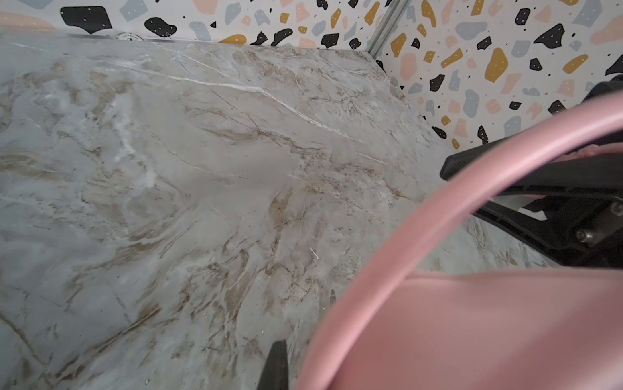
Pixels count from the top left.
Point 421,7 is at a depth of 70.4 centimetres.
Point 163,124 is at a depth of 35.1 centimetres.
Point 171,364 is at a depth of 22.3 centimetres.
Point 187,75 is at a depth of 41.9 centimetres.
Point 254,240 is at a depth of 31.9 centimetres.
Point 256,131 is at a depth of 41.7 centimetres.
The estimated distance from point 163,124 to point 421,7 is 68.2 centimetres.
